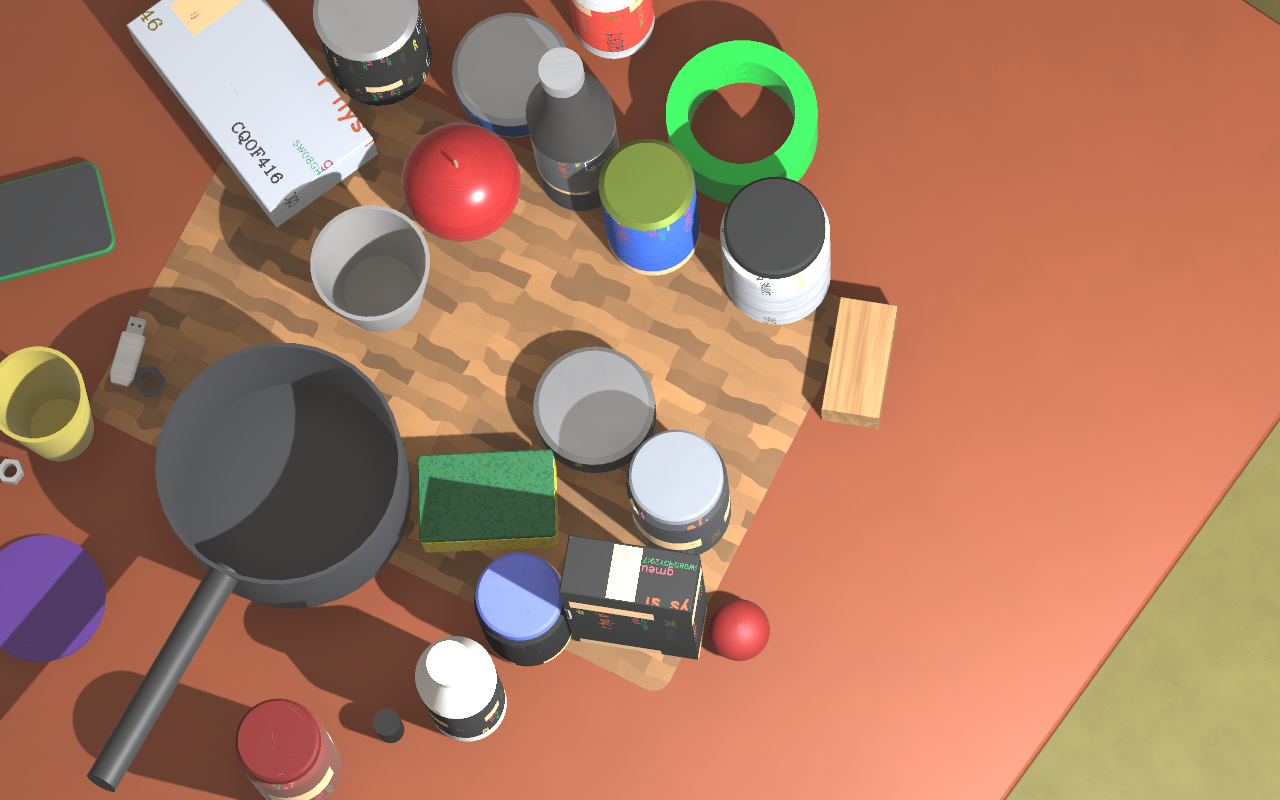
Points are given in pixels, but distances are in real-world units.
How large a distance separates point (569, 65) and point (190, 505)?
436 millimetres

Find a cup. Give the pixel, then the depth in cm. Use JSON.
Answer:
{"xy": [371, 267], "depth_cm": 315.3}

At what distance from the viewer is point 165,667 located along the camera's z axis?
2.982 metres

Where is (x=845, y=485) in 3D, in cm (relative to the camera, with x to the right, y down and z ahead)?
(14.4, 6.0, 310.3)

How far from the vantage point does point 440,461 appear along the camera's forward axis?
3.079 metres

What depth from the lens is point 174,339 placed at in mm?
3151

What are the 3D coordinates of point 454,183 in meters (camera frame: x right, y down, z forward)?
(-0.129, -0.151, 3.090)

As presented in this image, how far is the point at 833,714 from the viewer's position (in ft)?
10.052

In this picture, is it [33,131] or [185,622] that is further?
[33,131]

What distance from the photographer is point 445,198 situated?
309.2 centimetres

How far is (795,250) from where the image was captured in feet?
9.888

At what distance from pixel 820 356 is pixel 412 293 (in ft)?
0.962

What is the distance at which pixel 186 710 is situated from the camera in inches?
121.48

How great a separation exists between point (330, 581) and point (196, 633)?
4.02 inches

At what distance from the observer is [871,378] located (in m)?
3.087

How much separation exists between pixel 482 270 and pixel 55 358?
1.027 feet
